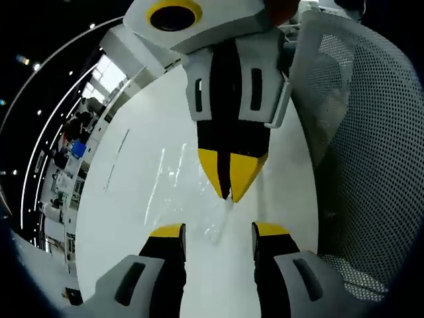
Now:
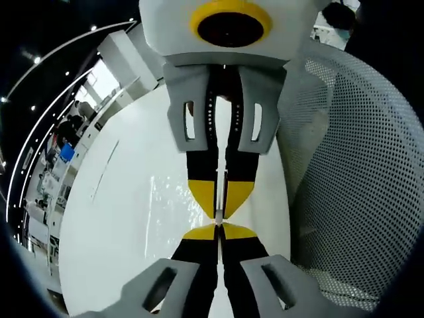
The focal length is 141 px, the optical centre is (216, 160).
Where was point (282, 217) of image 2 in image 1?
[309, 201]
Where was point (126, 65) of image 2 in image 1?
[131, 56]
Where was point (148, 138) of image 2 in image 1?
[158, 122]
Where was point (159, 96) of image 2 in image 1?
[167, 80]
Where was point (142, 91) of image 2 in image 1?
[149, 78]
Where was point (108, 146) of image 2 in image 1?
[119, 135]
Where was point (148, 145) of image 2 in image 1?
[159, 129]
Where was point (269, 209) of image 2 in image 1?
[296, 192]
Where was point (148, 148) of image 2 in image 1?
[159, 133]
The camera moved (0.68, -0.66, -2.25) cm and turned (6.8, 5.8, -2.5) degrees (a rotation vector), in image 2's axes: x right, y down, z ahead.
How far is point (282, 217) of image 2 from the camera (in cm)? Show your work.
Match in image 1: (309, 201)
Lens distortion: too large to triangulate
Depth by eye ≈ 16.1 cm
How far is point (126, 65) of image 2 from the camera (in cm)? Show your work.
Match in image 1: (131, 56)
Lens distortion: too large to triangulate
Depth by eye ≈ 272.7 cm
